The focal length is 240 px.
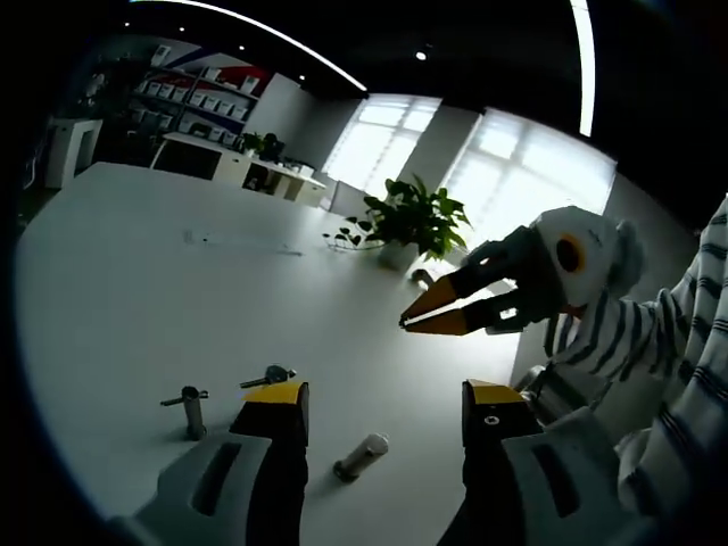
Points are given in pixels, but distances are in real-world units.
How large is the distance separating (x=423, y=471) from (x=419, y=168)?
3.001 metres

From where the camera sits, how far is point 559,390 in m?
0.965

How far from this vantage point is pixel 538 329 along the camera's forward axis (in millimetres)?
1870

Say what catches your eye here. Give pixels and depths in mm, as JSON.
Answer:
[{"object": "bare pin", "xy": [362, 456], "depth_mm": 149}, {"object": "potted plant", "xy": [415, 222], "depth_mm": 822}]

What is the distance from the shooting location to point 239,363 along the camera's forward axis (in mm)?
222

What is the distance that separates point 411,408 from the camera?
0.970 ft

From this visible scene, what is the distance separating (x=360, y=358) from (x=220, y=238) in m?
0.386

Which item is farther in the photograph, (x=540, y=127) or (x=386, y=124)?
(x=386, y=124)

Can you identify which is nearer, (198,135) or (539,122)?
(539,122)

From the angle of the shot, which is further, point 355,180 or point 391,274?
point 355,180

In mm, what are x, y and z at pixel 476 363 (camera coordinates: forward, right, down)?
(518, 230, 208)

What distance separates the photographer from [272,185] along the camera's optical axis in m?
3.414

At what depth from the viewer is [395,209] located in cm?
84.1

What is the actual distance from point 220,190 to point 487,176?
2527 mm

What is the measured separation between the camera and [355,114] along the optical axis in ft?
11.939

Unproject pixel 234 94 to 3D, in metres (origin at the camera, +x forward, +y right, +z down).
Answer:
(3.054, -2.901, -3.631)

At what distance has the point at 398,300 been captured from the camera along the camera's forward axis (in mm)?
643

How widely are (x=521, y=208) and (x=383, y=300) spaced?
2217 mm
